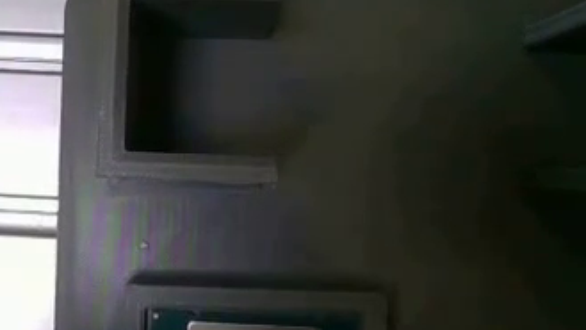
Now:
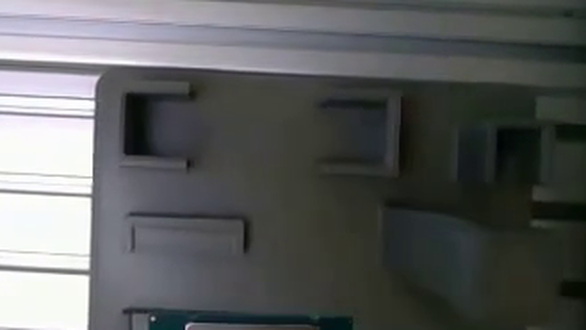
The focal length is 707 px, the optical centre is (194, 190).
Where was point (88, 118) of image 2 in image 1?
[46, 74]
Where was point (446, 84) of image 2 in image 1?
out of view
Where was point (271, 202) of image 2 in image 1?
[432, 252]
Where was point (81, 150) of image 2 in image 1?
[34, 142]
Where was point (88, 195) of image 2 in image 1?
[49, 234]
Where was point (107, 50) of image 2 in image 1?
out of view
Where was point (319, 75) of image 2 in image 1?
out of view
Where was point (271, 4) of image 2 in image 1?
out of view
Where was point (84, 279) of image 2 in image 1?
out of view
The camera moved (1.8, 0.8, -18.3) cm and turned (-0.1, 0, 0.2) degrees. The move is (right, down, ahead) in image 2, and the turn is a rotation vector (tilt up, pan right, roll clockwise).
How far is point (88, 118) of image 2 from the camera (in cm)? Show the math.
Same point in image 1: (46, 74)
Lens distortion: small
Corrected for the turn = (46, 74) rotated by (0.1, 0, -0.2) degrees = (46, 73)
Disparity in y = 73 - 118 = -45 px
Pixels from centre = 73 - 190 = -117 px
Depth = (focal length * move down - pixels from centre * move ahead) / disparity = (707 * 0.8 - (-117) * (-18.3)) / (-45) = (565.6 - 2141.1) / (-45) = -1575.5 / (-45) = 35.0 cm
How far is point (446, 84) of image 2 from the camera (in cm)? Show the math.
Same point in image 1: out of view, so can't triangulate
Estimated depth: about 34.8 cm
